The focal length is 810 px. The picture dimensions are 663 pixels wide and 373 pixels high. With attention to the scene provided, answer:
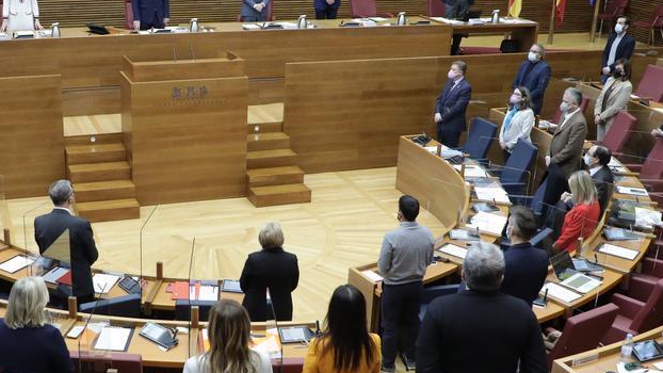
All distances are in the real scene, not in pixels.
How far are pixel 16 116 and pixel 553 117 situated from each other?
7174mm

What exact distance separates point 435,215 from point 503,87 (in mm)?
2877

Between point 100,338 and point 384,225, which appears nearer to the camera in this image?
point 100,338

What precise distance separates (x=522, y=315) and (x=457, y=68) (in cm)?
671

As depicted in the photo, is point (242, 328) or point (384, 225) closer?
point (242, 328)

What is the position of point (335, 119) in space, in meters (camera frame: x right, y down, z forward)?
(0.03, -0.89, 10.84)

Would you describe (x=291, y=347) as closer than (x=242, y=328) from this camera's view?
No

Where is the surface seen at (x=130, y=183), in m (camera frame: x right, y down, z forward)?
(-2.37, -0.03, 9.35)

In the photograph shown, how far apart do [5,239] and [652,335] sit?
501 centimetres

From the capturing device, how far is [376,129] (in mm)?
11170

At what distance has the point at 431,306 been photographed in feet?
11.6

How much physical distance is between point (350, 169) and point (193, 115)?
258 centimetres

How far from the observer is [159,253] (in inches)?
326

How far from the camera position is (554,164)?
8.67 meters

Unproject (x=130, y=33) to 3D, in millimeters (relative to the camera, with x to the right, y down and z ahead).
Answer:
(-2621, -2000, 10268)

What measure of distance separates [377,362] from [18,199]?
22.2ft

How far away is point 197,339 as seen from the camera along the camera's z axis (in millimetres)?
5155

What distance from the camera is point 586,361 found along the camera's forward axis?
515 cm

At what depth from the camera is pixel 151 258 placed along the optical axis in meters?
8.19

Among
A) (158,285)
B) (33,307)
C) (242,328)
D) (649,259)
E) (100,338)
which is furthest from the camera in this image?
(649,259)

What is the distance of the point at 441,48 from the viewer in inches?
461

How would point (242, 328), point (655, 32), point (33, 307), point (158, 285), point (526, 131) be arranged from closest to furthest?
point (242, 328)
point (33, 307)
point (158, 285)
point (526, 131)
point (655, 32)

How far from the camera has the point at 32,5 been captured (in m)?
10.1
